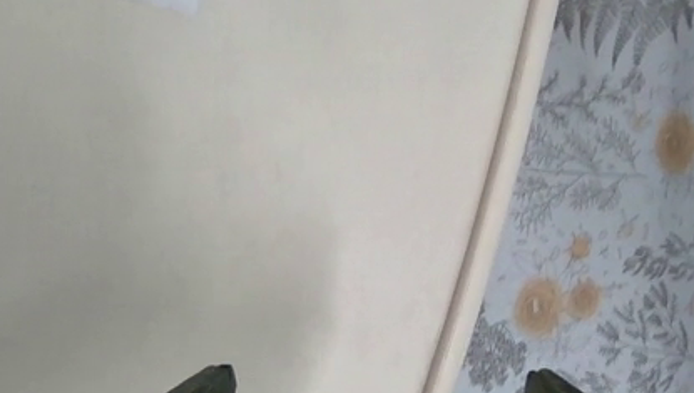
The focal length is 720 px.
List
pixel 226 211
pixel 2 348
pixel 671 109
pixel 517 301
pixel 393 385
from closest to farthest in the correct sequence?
1. pixel 2 348
2. pixel 226 211
3. pixel 393 385
4. pixel 517 301
5. pixel 671 109

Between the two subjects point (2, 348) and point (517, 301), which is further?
point (517, 301)

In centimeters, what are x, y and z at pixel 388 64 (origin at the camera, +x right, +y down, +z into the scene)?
(1.2, -3.7, 20.8)

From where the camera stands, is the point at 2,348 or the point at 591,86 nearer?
the point at 2,348

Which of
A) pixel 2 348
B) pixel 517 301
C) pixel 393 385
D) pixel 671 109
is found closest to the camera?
pixel 2 348

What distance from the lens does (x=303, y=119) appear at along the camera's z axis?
198 mm

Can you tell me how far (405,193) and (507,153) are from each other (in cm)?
3.8

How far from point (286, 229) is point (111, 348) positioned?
54 millimetres

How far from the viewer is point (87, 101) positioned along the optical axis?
0.175m

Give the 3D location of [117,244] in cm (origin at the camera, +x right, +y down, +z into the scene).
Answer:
(-5.5, 1.2, 17.7)

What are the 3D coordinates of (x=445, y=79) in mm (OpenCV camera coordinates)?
(29, -34, 216)

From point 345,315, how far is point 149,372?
5.5cm

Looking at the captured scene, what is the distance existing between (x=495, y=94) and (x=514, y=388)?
303mm

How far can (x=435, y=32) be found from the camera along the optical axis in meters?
0.215

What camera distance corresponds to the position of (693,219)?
0.543 meters

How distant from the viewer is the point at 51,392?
17.0 centimetres

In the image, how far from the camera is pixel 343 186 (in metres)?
0.203

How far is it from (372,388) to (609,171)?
0.354m

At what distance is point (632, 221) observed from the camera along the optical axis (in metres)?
0.515

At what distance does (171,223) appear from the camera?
0.183 m

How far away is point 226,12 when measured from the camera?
0.189 m

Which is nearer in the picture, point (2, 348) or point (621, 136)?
point (2, 348)

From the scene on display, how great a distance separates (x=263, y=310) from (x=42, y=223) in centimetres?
5.8
